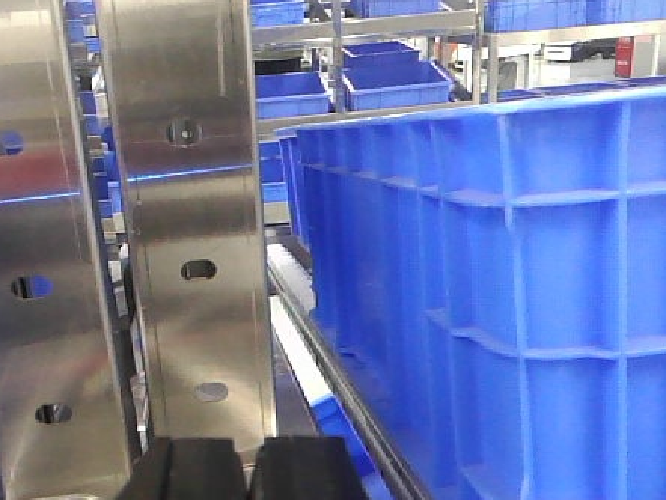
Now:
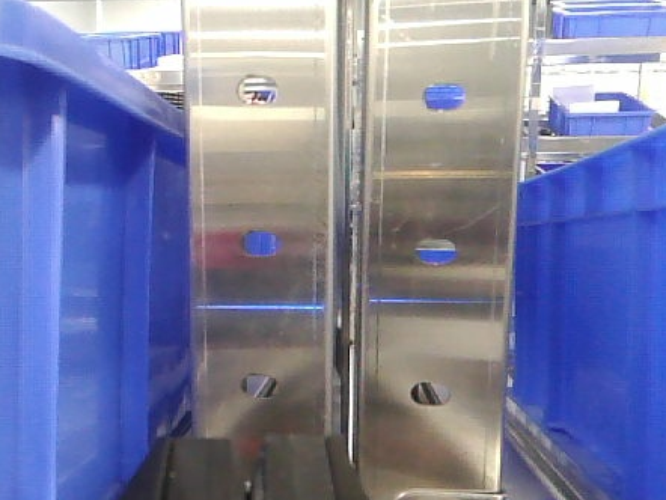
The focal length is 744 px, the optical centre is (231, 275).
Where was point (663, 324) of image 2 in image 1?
[406, 285]
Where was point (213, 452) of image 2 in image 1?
on the gripper
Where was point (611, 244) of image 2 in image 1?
[367, 203]
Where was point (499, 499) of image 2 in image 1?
out of view
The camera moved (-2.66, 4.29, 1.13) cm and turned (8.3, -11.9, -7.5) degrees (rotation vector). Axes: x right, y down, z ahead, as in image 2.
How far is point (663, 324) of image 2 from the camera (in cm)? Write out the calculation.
Match in image 1: (406, 285)
Lens distortion: small
Corrected for the turn = (406, 285) rotated by (-8.3, 11.9, 7.5) degrees = (574, 435)
Shift in y = 435 − 324 = 111 px
Pixels from centre = 435 − 275 = 160 px
Depth = (focal length × move down − pixels from centre × move ahead) ÷ shift = (744 × 4.29 − 160 × 1.13) ÷ 111 = (3191.76 − 180.8) ÷ 111 = 3010.96 ÷ 111 = 27.1 cm
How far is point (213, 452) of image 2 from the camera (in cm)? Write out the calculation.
Match in image 1: it moves with the camera, so can't triangulate
Depth by eye ≈ 10.9 cm
